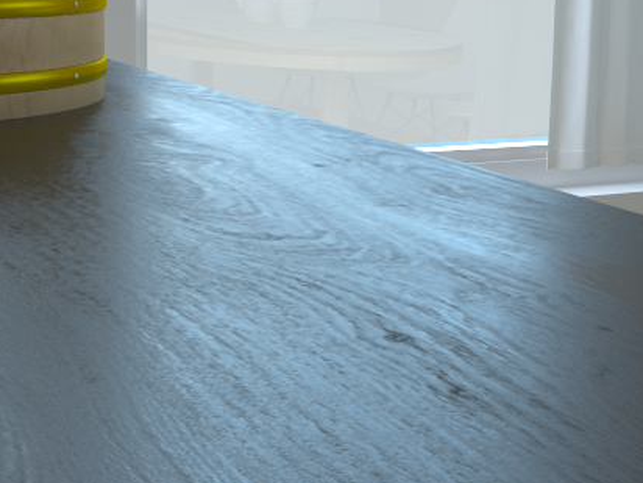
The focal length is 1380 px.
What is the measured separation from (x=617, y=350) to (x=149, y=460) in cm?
16

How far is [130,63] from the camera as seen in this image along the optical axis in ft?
8.25

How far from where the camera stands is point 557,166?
9.29 feet

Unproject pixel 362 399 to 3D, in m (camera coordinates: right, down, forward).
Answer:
(0.01, 0.04, 0.38)

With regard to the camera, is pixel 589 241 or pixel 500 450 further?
pixel 589 241

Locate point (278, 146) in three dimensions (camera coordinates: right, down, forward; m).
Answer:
(-0.03, -0.06, 0.83)

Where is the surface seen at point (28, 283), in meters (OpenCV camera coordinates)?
(-0.10, 0.01, 0.50)

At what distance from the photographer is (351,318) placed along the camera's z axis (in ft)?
1.52

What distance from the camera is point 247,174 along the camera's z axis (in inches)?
28.8

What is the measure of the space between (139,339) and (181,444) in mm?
92

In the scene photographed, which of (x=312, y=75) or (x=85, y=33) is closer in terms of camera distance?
(x=85, y=33)

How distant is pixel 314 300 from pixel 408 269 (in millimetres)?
60

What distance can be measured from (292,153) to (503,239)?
24 cm

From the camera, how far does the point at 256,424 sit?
1.19ft

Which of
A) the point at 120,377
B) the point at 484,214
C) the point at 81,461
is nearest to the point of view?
the point at 81,461

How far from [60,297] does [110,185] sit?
0.71 feet

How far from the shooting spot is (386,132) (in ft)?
9.25

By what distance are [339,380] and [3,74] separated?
0.58m

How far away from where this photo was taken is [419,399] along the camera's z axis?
0.38 meters

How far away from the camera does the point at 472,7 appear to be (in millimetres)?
2848

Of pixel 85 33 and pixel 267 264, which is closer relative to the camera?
pixel 267 264

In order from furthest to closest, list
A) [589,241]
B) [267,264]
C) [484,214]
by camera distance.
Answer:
1. [484,214]
2. [589,241]
3. [267,264]

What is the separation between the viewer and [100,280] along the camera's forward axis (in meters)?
0.51
